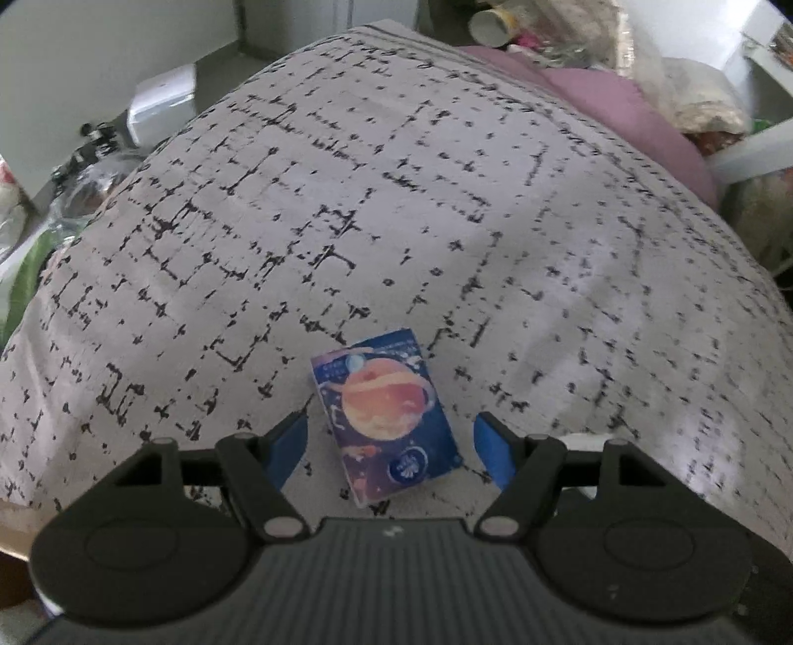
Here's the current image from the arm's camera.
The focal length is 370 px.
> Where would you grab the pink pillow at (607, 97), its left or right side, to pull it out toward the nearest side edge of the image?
Right
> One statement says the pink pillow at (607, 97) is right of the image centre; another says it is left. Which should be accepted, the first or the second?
The first
